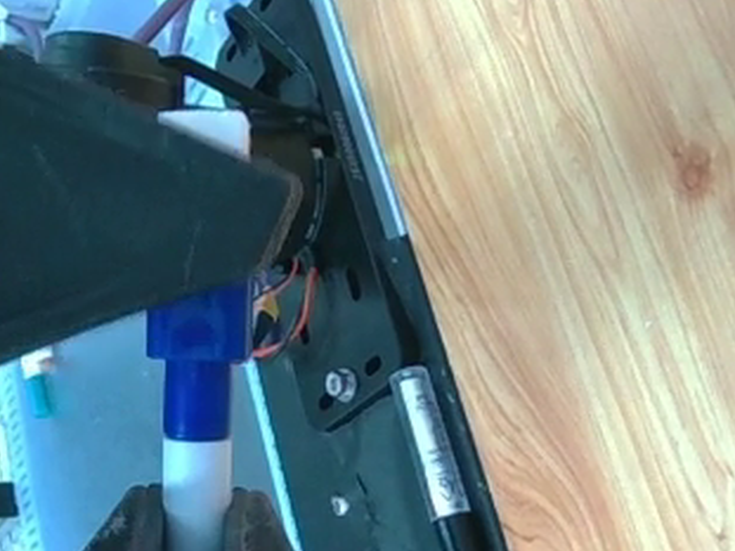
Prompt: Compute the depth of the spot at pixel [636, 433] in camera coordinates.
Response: approximately 30.8cm

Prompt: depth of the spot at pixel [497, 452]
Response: approximately 35.4cm

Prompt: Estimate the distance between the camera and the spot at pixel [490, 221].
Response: approximately 36.3cm

